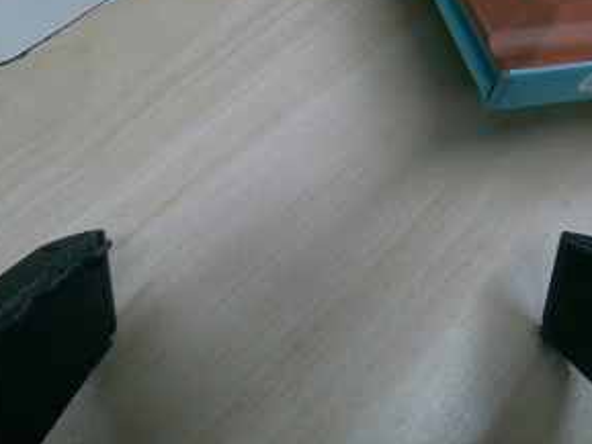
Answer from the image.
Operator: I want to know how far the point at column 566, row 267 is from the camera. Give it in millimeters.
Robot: roughly 80 millimeters
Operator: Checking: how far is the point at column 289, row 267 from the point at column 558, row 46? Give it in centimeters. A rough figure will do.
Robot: roughly 7 centimeters
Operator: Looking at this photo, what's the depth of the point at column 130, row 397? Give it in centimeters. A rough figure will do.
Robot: roughly 9 centimeters
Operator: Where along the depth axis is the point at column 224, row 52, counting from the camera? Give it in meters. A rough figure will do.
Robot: roughly 0.13 meters
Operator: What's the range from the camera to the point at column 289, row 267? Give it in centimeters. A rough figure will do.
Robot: roughly 10 centimeters
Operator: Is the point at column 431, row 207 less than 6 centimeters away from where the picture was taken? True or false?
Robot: false
